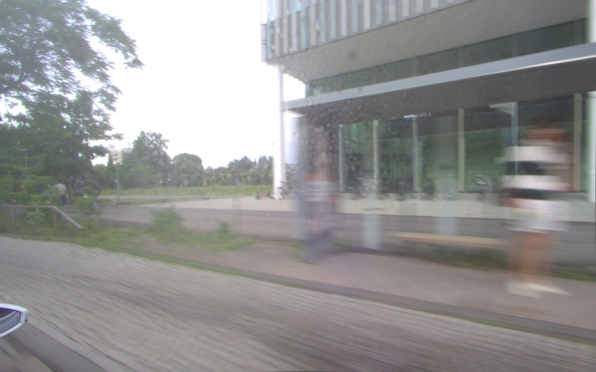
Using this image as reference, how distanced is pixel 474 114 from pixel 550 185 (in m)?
1.73

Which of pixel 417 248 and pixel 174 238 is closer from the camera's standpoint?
pixel 417 248

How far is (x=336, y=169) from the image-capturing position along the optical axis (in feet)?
19.1

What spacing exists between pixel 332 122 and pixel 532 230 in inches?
138

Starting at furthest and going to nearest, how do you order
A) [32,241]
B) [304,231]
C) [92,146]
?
[92,146] > [32,241] > [304,231]

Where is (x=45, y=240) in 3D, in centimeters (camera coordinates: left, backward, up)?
(692, -834, -129)

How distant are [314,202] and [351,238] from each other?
7.17 feet

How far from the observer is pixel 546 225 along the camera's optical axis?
3.41m

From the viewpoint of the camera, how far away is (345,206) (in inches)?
515

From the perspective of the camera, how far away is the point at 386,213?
1081 cm

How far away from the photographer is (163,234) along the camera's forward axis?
25.9 ft

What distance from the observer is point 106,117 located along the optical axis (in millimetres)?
21841

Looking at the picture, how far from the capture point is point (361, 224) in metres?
8.71

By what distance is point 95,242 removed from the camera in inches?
290

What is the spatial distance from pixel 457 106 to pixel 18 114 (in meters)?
28.8

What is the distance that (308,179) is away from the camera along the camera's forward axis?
4.90 metres

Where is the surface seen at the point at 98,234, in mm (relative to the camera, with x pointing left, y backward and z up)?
(5400, -8253, -1118)

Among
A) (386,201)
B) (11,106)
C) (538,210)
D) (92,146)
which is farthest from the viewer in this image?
(92,146)

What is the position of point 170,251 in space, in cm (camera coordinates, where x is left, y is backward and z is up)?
(267, -635, -120)

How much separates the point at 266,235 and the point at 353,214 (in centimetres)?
446

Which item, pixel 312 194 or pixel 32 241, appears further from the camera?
pixel 32 241

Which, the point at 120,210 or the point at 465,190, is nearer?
the point at 120,210

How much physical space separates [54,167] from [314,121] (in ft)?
116
